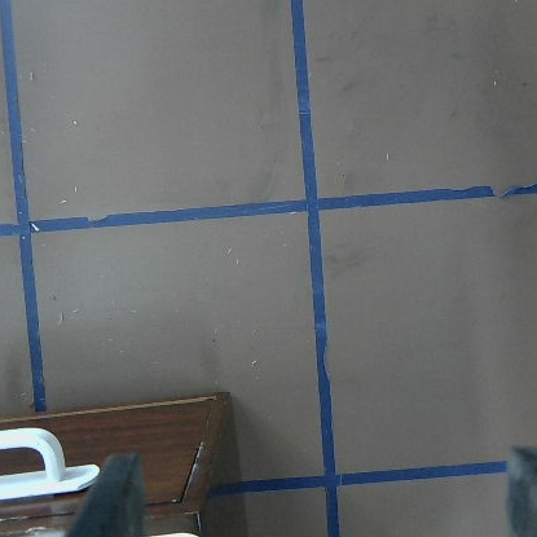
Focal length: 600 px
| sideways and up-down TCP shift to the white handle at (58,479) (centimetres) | 15 to the left; 11 down |
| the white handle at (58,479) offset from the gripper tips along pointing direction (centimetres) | 21 |
